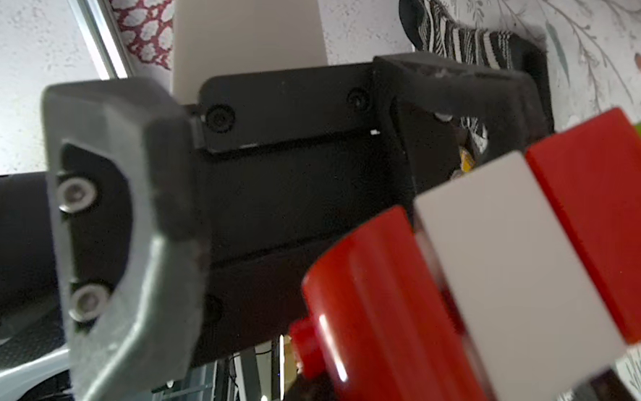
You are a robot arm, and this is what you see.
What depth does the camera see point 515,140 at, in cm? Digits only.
9.1
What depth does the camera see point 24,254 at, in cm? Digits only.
18.6
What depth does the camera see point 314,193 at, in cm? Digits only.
14.4
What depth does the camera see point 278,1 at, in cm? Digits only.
14.7
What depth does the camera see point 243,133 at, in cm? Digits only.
13.8
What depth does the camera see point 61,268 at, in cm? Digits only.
11.1
